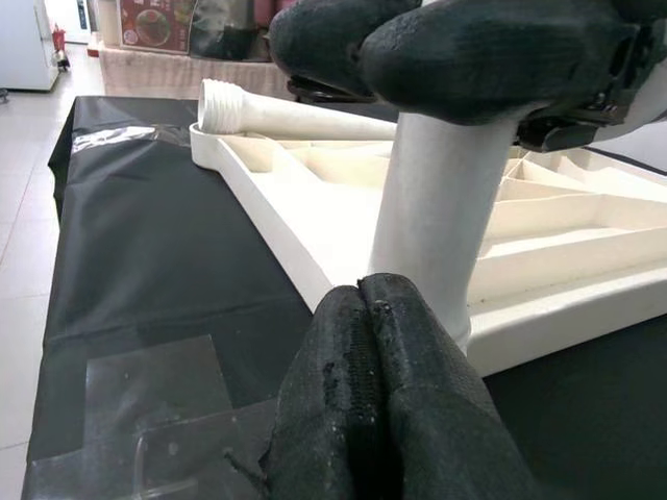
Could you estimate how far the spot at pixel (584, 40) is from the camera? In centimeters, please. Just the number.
8.0
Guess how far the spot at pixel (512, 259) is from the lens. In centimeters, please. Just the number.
20.7
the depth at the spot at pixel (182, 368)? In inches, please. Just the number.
6.7
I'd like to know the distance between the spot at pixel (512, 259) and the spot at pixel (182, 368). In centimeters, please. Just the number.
15.9
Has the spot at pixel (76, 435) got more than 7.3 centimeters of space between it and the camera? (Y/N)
Y
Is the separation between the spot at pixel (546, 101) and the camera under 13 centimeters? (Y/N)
Y
